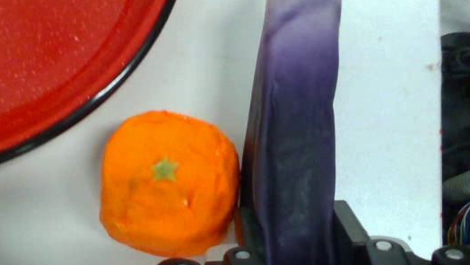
1. What does the orange measure across?
0.051 m
2. How far back from the lens is the eggplant?
0.183 m
3. the depth at the orange?
0.194 m
